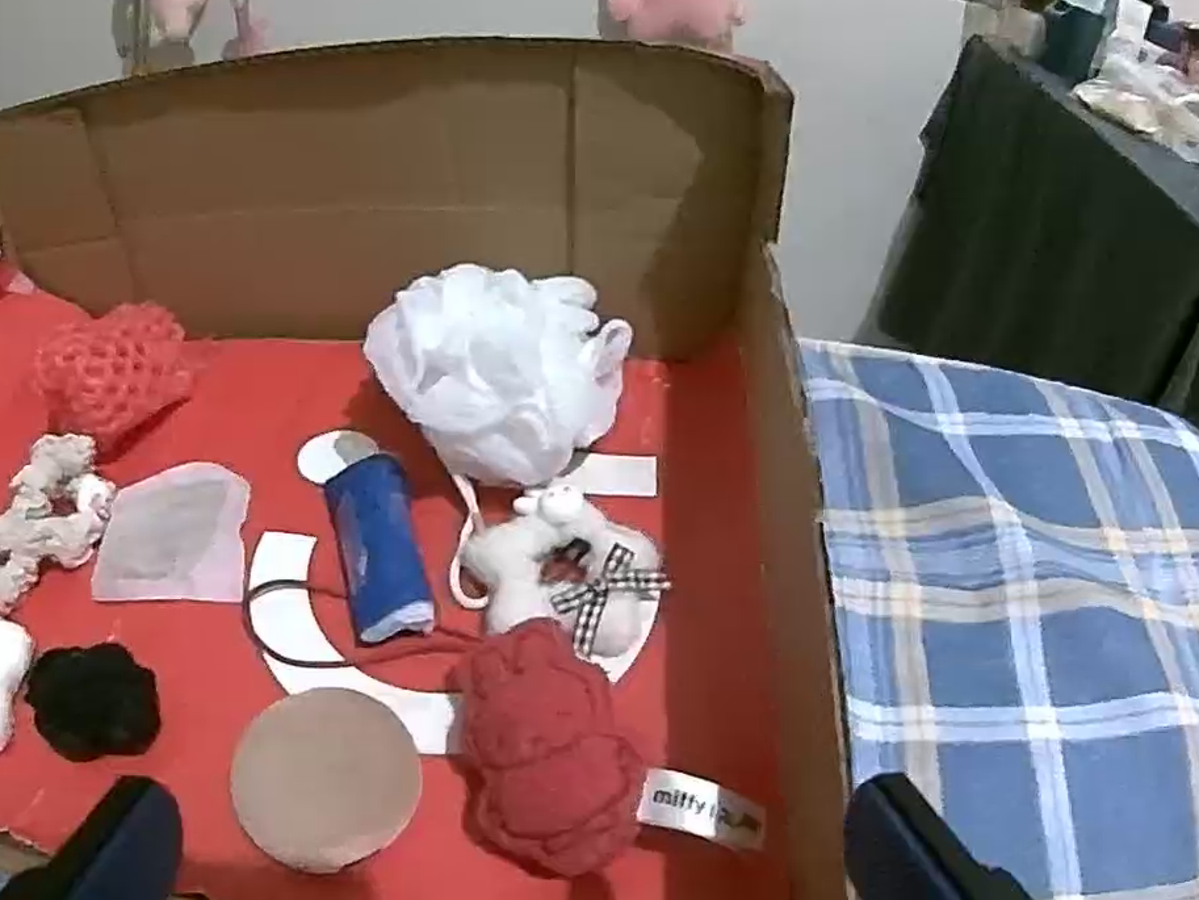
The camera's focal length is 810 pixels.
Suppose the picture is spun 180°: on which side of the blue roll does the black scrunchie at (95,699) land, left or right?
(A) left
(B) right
(B) right
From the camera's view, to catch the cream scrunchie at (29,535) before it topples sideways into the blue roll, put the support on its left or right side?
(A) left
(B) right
(B) right
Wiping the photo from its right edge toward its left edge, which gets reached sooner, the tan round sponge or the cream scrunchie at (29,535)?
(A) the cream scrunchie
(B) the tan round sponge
(B) the tan round sponge
